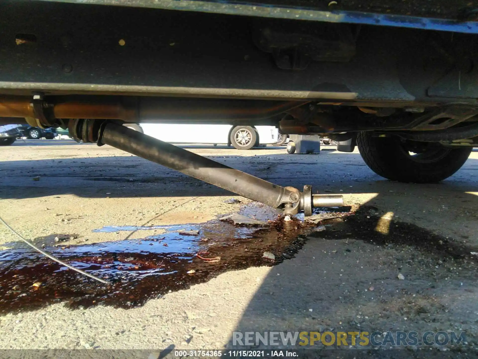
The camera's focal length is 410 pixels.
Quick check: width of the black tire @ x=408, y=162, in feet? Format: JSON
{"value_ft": 0.8}
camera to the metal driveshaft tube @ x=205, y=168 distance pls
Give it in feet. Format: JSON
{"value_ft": 4.4}
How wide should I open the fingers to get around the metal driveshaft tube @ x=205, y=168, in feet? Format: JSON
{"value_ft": 0.2}
